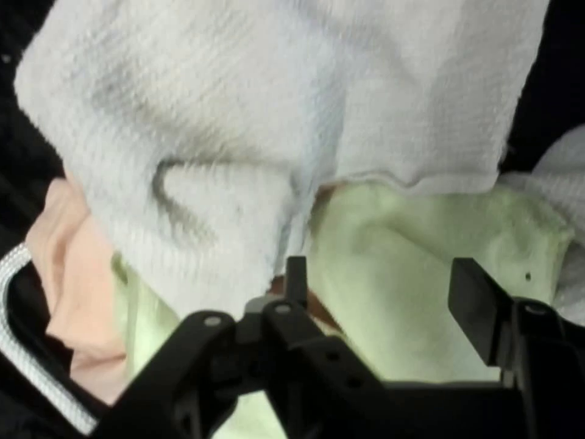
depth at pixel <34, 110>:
19 cm.
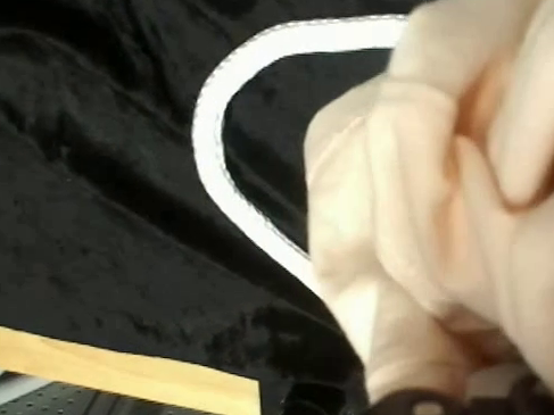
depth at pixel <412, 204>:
13 cm.
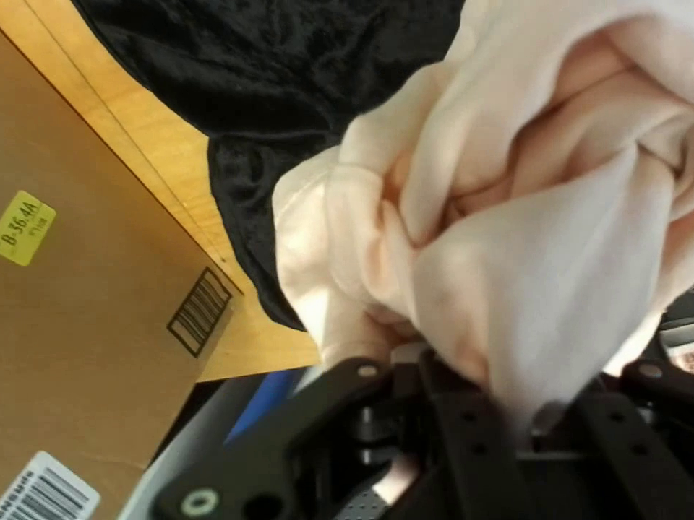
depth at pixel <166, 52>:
36 cm.
